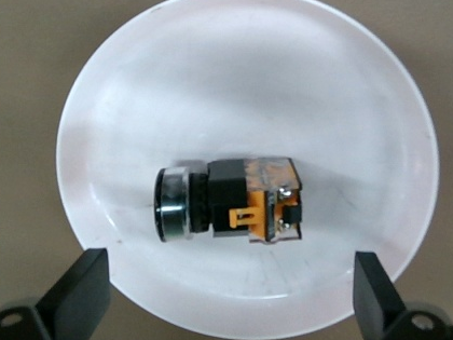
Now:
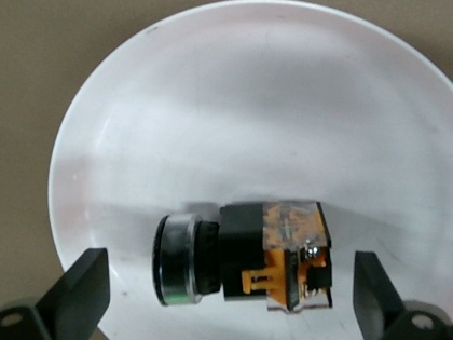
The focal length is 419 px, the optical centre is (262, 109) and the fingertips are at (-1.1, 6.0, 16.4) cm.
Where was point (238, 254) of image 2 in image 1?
[226, 195]
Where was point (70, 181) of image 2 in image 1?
[74, 142]
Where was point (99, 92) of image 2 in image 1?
[104, 63]
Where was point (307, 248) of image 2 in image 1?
[282, 191]
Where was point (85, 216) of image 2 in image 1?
[87, 172]
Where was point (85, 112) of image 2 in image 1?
[91, 81]
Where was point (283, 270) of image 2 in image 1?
[263, 208]
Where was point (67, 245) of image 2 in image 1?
[71, 199]
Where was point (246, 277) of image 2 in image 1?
[233, 215]
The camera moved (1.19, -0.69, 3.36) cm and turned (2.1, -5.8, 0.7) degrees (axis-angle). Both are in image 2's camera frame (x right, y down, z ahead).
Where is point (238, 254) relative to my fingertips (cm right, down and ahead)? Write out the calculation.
In image 1: (226, 195)
Lens distortion: small
Without the rotation = (226, 195) rotated by (-2.1, 5.8, -0.7) degrees = (270, 211)
Shift in y = 211 − 254 = -43 px
Pixels from centre = 211 − 109 = 102 px
Depth = (focal length × move down − pixels from centre × move ahead) / shift = (419 × (-0.69) − 102 × 3.36) / (-43) = (-289.11 − 342.72) / (-43) = -631.83 / (-43) = 14.7 cm
Right of the camera = (x − centre x) × depth / focal length = (238 − 262) × 14.7 / 419 = -0.8 cm
Down from the camera = (y − centre y) × depth / focal length = (254 − 109) × 14.7 / 419 = 5.1 cm
From the fingertips = (right, down, depth) − fingertips = (-0.8, 5.1, 14.7) − (-1.1, 6.0, 16.4) = (0.3, -0.9, -1.7) cm
If I closed now, would that point be between the fingertips? maybe
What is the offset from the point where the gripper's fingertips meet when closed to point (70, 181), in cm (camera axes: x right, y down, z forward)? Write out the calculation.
In image 1: (74, 142)
Lens distortion: small
Without the rotation = (74, 142) rotated by (-2.1, 5.8, -0.7) degrees = (123, 158)
Shift in x = 123 − 70 = 53 px
Pixels from centre = 123 − 262 = -139 px
Depth = (focal length × move right − pixels from centre × move ahead) / shift = (419 × 1.19 − (-139) × 3.36) / 53 = (498.61 − (-467.04)) / 53 = 965.65 / 53 = 18.2 cm
Right of the camera = (x − centre x) × depth / focal length = (70 − 262) × 18.2 / 419 = -8.3 cm
Down from the camera = (y − centre y) × depth / focal length = (181 − 109) × 18.2 / 419 = 3.1 cm
From the fingertips = (right, down, depth) − fingertips = (-8.3, 3.1, 18.2) − (-1.1, 6.0, 16.4) = (-7.2, -2.9, 1.8) cm
If I closed now, would that point be between the fingertips? no
